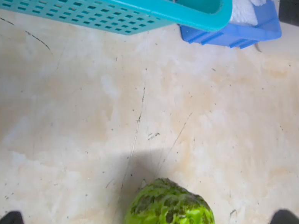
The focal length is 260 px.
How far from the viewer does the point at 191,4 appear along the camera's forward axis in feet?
0.718

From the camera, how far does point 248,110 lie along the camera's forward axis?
36.4 cm

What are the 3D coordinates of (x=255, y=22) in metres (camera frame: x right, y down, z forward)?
(0.148, -0.117, 0.348)

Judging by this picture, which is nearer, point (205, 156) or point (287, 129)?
point (205, 156)

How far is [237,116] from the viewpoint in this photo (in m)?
0.348

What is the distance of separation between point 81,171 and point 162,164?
84 mm

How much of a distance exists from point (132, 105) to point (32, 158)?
0.101 metres

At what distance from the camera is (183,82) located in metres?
0.304

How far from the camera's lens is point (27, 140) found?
204mm

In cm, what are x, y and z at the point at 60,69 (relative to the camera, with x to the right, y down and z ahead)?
(-7.9, -3.6, 22.5)

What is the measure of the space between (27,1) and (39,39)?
46 mm

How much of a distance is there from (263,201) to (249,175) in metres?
0.038

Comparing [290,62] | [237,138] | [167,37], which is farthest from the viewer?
[290,62]

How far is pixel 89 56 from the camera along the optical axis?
0.241 meters

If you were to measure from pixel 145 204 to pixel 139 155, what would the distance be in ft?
0.185

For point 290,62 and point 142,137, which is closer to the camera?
point 142,137

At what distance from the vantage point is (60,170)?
0.702 feet

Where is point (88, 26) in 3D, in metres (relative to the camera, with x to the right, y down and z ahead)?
(-0.057, -0.075, 0.234)

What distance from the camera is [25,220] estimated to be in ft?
0.646

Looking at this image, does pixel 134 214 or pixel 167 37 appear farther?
pixel 167 37

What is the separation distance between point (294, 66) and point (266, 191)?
22.8 centimetres

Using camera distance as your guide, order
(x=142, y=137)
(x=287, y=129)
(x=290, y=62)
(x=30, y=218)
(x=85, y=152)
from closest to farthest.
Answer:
1. (x=30, y=218)
2. (x=85, y=152)
3. (x=142, y=137)
4. (x=287, y=129)
5. (x=290, y=62)

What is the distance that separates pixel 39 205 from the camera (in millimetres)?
203
